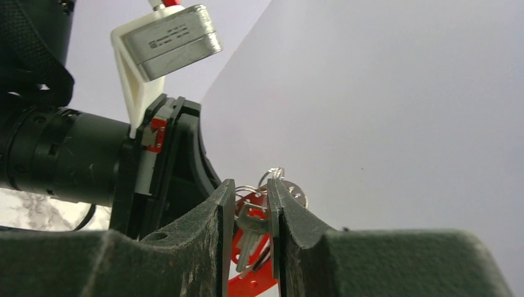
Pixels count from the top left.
tool tip to the silver key at [253, 225], distance please
Give it in cm. Leave out the unit. Answer: 5
